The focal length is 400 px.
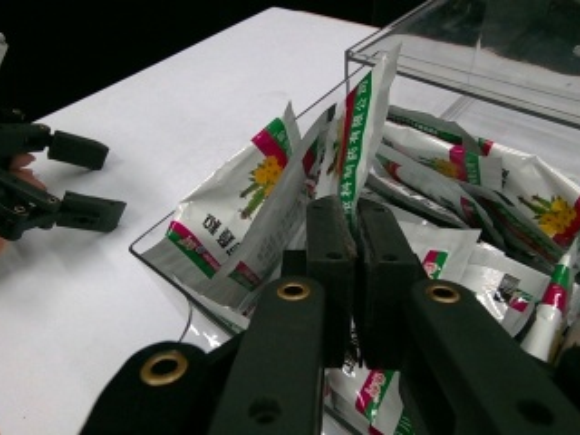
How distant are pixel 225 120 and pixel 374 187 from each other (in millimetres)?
240

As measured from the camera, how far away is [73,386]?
8.39 inches

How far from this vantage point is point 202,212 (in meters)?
0.15

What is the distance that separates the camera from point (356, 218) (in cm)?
10.3

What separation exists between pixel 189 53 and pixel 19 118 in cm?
23.9

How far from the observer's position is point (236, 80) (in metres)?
0.43

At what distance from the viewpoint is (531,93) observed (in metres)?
0.32

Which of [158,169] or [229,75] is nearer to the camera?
[158,169]

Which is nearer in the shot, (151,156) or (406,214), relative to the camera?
(406,214)

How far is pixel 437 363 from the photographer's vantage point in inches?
2.34

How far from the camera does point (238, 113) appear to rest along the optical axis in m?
0.39

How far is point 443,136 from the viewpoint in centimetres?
18.1

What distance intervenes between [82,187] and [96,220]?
0.08 meters

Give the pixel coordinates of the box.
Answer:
[562, 100]

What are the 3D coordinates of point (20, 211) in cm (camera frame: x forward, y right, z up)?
(23.6, -15.5, 0.4)

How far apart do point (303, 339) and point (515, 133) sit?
15.6 centimetres

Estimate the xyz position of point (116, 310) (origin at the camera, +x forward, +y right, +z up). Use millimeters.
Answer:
(243, -104, -56)

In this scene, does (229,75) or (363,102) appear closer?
(363,102)
